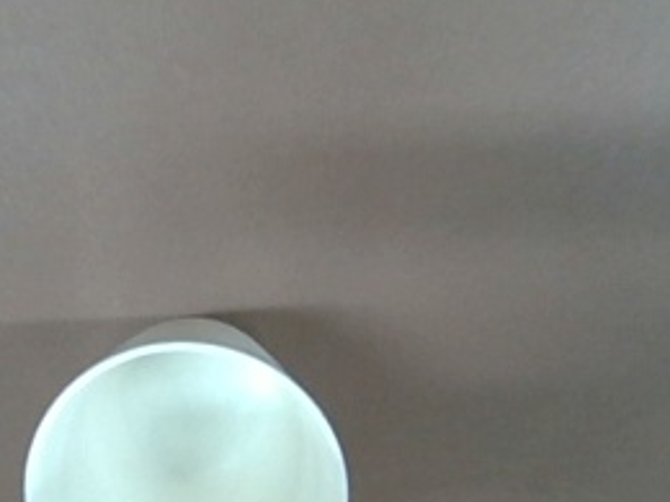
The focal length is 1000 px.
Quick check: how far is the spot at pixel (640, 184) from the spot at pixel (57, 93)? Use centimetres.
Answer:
18 centimetres.
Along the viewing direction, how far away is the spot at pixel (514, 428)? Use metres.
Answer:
0.33 metres.
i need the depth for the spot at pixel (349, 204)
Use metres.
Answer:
0.31 metres.
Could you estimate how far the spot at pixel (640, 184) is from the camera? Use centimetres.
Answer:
32 centimetres.
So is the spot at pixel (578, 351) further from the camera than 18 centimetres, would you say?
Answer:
Yes.
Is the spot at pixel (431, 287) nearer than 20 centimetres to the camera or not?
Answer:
No.
